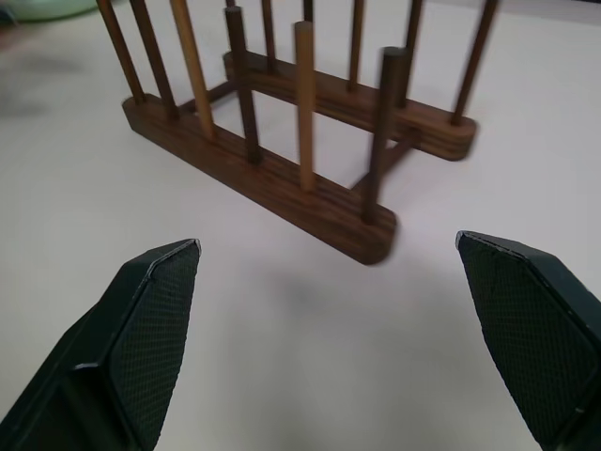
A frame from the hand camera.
Q: What's the distance from my viewpoint to point (293, 251)?
(1) 18.6 cm
(2) 8.7 cm
A: (1) 18.6 cm
Q: Note to self: check how much farther point (382, 141) is from the camera than point (530, 281).
(1) 20.8 cm
(2) 7.5 cm
(3) 12.5 cm
A: (2) 7.5 cm
Q: Does point (371, 438) appear deeper in the image than point (479, 144)?
(1) No
(2) Yes
A: (1) No
Q: Need depth of point (151, 371) from the camera.
(1) 14.4 cm
(2) 7.0 cm
A: (2) 7.0 cm
Q: depth of point (265, 270)
(1) 34.5 cm
(2) 17.9 cm
A: (2) 17.9 cm
Q: Distance between point (479, 144) and point (293, 251) please
(1) 14.8 cm
(2) 7.9 cm
(3) 52.1 cm
(4) 27.8 cm
A: (1) 14.8 cm
